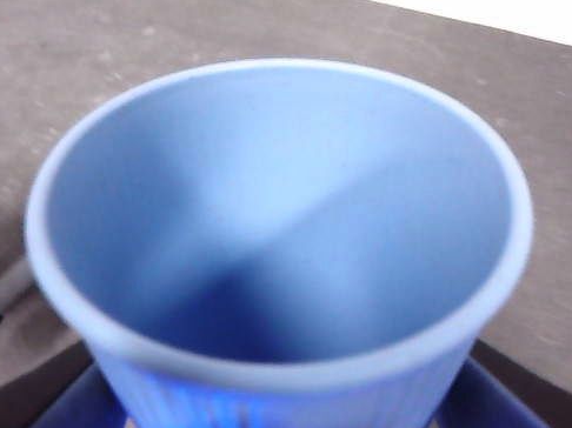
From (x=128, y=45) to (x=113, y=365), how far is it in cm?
61.9

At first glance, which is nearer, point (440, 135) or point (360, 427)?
point (360, 427)

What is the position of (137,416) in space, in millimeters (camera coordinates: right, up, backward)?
(-23, -32, -82)

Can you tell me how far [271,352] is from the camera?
0.15m

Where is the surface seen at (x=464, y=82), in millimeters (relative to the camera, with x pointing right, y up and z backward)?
(202, 149, -609)

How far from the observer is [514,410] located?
87 millimetres

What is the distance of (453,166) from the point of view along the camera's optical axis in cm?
9.8

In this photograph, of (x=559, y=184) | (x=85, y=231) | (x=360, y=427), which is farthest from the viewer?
(x=559, y=184)

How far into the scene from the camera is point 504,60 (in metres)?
0.64

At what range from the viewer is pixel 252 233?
0.430 feet

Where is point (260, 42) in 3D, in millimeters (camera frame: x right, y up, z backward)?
(-31, 206, -643)

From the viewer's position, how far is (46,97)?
1.811 feet

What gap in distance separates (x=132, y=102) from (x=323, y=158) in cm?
4.3

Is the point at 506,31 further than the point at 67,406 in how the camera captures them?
Yes

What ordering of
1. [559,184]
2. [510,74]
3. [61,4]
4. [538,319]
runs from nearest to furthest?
[538,319] → [559,184] → [510,74] → [61,4]

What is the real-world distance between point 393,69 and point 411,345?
1.956ft

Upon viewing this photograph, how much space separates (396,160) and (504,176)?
30mm

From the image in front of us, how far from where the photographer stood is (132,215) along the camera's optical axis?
0.352 feet

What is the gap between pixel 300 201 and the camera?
0.417 ft

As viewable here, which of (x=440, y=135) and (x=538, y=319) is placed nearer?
(x=440, y=135)

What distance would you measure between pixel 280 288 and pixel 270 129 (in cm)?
4.4

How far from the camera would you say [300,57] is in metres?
0.63

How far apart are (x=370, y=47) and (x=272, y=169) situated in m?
0.57
